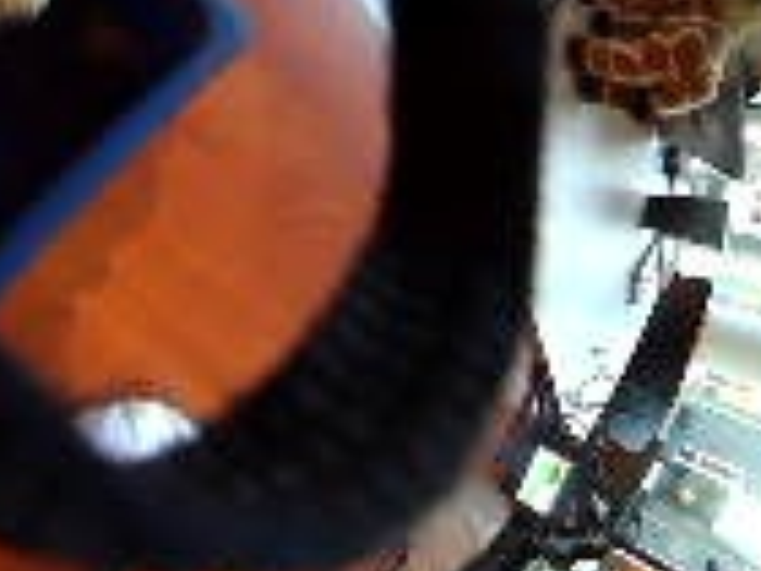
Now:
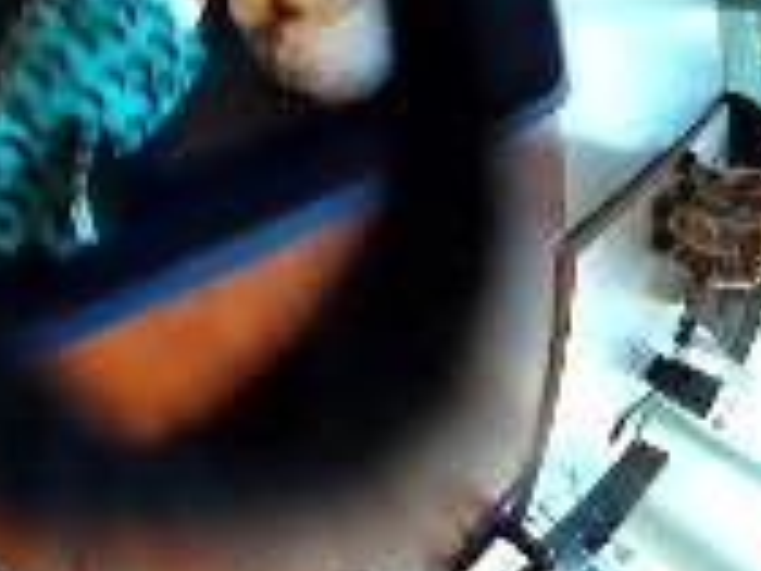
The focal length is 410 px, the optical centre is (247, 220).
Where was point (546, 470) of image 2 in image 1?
[557, 370]
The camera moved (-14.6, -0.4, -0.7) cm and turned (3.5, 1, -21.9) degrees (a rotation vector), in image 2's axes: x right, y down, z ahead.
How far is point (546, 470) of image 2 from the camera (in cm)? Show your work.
Same point in image 1: (557, 370)
Lens distortion: too large to triangulate
Depth ≈ 48.1 cm
